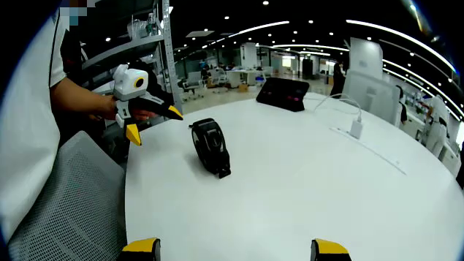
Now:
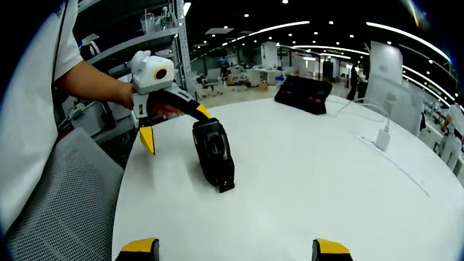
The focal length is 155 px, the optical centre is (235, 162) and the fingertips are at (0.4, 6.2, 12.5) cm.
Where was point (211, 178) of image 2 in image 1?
[211, 167]
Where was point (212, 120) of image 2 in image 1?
[208, 120]
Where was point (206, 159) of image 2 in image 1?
[206, 152]
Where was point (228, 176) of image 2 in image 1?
[225, 164]
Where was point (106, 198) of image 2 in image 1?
[112, 197]
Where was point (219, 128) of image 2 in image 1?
[216, 126]
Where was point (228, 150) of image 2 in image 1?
[224, 144]
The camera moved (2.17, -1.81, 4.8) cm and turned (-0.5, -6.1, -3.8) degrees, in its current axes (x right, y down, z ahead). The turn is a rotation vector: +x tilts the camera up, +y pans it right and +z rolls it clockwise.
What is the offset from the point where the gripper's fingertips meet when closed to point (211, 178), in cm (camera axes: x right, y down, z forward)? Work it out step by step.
In image 1: (211, 167)
Lens distortion: small
Without the rotation = (211, 167) rotated by (0.5, 6.1, 3.8) degrees = (227, 165)
Parallax in x = 227 - 211 = 16 px
Pixels from centre = 227 - 235 = -8 px
Depth = (focal length * move right - pixels from centre * move ahead) / parallax = (155 * 2.17 - (-8) * 4.8) / 16 = (336.35 - (-38.4)) / 16 = 374.75 / 16 = 23.4 cm
Right of the camera = (x - centre x) * depth / focal length = (211 - 235) * 23.4 / 155 = -3.6 cm
Down from the camera = (y - centre y) * depth / focal length = (178 - 162) * 23.4 / 155 = 2.4 cm
From the fingertips = (right, down, depth) - fingertips = (-3.6, 2.4, 23.4) - (0.4, 6.2, 12.5) = (-4.0, -3.8, 10.9) cm
Would the fingertips close on that exact spot? no
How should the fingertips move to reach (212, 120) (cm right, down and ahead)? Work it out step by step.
In image 1: (208, 120)
Lens distortion: small
Without the rotation = (208, 120) rotated by (0.5, 6.1, 3.8) degrees = (228, 118)
Parallax in x = 228 - 212 = 16 px
Pixels from centre = 228 - 235 = -7 px
Depth = (focal length * move right - pixels from centre * move ahead) / parallax = (155 * 2.17 - (-7) * 4.8) / 16 = (336.35 - (-33.6)) / 16 = 369.95 / 16 = 23.1 cm
Right of the camera ~ -3.5 cm
Down from the camera ~ -6.5 cm
From the fingertips = (right, down, depth) - fingertips = (-3.5, -6.5, 23.1) - (0.4, 6.2, 12.5) = (-3.9, -12.7, 10.6) cm
Would the fingertips close on that exact spot? no
